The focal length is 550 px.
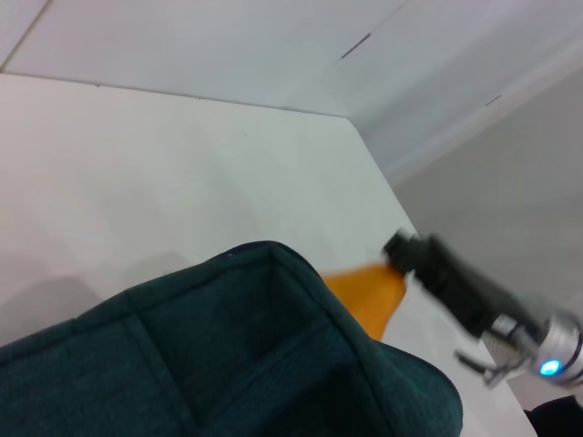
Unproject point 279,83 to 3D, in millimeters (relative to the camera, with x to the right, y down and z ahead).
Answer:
(-8, -163, 655)

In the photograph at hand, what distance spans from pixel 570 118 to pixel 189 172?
3.745 feet

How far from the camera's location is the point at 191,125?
22.36 inches

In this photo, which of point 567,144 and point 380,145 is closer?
point 380,145

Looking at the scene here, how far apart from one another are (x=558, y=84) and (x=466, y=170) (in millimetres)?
293

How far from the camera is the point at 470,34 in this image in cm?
79.4

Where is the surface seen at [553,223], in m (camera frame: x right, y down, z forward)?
(0.672, 0.006, 1.407)

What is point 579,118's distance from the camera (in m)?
1.334

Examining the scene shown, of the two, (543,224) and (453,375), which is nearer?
(453,375)

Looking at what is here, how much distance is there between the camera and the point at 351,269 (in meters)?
0.671

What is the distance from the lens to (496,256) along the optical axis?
1483mm

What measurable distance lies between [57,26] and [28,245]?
0.156 meters

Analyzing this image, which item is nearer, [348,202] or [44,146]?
[44,146]

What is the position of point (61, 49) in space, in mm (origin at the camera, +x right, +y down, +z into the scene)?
(-168, -129, 420)

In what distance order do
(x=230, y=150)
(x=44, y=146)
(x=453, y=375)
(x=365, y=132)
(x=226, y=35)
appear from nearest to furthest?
(x=44, y=146) → (x=226, y=35) → (x=230, y=150) → (x=453, y=375) → (x=365, y=132)

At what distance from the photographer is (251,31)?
51.9cm

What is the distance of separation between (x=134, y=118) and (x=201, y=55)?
8.7 cm

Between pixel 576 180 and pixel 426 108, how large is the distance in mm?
560

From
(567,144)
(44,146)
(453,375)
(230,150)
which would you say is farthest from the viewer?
(567,144)

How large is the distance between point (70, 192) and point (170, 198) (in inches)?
3.84

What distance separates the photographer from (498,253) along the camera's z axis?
147.9cm

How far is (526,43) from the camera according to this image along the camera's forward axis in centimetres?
94.5

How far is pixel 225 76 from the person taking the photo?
1.900 ft
